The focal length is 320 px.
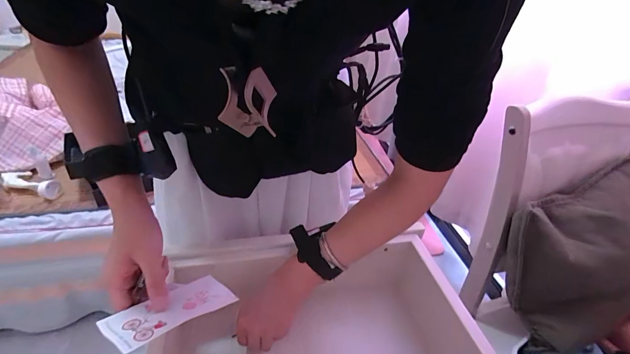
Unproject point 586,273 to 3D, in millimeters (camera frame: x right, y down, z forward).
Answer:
(514, 184, 615)

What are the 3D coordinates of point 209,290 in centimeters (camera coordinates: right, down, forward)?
(-12.5, 13.5, 38.2)

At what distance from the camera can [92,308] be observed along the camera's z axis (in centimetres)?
109.8

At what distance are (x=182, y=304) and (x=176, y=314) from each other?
0.66 inches

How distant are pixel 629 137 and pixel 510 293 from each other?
46.5 centimetres

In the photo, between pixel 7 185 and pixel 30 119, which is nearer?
pixel 7 185

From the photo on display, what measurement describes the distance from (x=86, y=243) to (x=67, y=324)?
366 mm

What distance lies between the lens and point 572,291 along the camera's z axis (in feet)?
2.027

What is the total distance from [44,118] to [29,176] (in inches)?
7.89

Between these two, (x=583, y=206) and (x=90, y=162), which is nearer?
(x=90, y=162)

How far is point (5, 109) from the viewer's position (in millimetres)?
1053

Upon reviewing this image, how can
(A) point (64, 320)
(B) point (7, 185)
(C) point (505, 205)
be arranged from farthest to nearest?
1. (A) point (64, 320)
2. (B) point (7, 185)
3. (C) point (505, 205)

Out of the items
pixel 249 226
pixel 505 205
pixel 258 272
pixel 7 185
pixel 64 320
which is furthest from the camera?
pixel 64 320

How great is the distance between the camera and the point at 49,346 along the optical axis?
1008mm

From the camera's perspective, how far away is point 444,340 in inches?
20.20

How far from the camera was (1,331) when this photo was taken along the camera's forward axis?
1.030 meters

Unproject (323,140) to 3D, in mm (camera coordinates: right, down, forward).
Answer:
(12, -53, 471)

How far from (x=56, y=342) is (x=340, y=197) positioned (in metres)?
1.095

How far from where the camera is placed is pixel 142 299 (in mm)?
349

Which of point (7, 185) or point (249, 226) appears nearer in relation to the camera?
point (249, 226)

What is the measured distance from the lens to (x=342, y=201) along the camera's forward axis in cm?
57.0

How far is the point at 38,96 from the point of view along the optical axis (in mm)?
1208

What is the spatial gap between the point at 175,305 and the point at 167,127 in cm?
21.8
